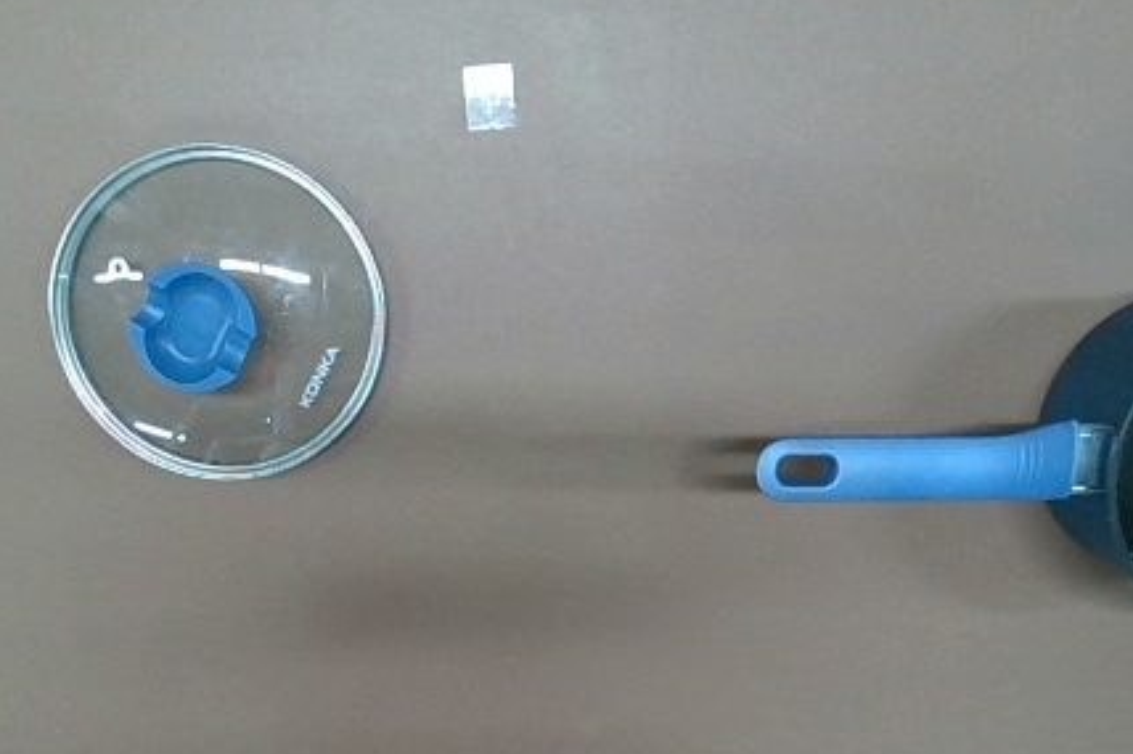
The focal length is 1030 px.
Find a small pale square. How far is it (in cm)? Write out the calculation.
Pixel: (493, 96)
Opposite edges: (489, 64), (489, 130)
Size in the image = 130 − 64 = 66 px
Physical size ≈ 3.2 cm
Distance from the camera = focal length × physical size / size in the image = 1030 × 3.2 / 66 = 49.9 cm
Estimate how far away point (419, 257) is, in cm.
52.7
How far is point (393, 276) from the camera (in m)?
0.53
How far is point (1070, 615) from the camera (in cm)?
58.3
